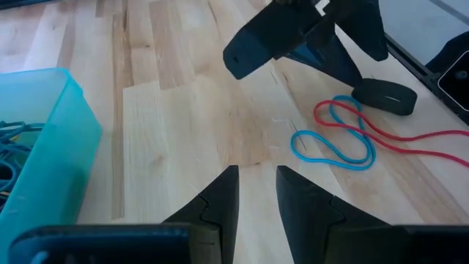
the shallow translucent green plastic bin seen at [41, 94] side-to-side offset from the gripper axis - Left 19.1 cm
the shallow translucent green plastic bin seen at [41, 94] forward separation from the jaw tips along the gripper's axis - 11.9 cm
